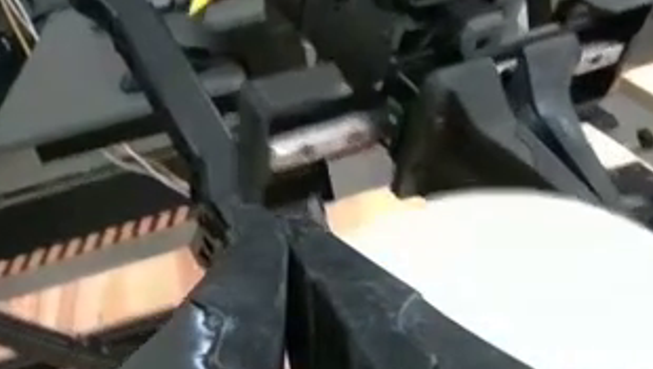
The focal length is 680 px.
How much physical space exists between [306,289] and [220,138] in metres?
0.47

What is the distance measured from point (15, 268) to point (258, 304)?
7.900ft

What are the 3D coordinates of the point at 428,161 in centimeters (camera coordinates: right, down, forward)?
(3.5, -0.9, 25.3)

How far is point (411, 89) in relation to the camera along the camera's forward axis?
0.24 metres

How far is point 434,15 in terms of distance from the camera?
0.26 m

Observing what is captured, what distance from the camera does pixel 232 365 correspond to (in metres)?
0.06

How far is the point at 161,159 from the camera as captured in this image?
2364mm

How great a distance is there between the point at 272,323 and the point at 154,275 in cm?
68.5

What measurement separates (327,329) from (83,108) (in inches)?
33.33

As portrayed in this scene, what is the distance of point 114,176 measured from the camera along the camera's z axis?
2.33 m

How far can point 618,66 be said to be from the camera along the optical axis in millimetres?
309

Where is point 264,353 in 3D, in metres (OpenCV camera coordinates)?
(-0.006, 0.015, 0.065)

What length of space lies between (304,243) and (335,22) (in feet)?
0.65

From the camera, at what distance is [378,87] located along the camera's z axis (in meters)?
0.25

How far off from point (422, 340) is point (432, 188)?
7.70 inches

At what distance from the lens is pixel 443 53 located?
0.840ft

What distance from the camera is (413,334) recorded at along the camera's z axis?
2.75 inches

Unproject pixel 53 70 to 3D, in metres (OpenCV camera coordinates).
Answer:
(-0.426, -0.177, 1.007)
